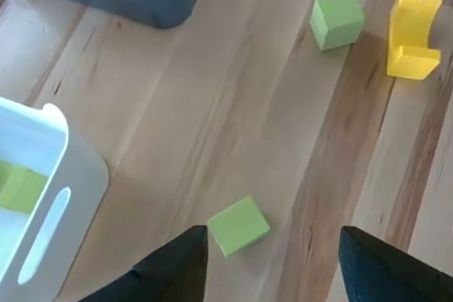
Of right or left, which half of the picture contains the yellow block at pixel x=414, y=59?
right
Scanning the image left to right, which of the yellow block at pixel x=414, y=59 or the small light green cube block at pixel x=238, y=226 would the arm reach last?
the yellow block
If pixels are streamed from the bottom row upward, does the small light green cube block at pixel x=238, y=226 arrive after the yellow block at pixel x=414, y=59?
no
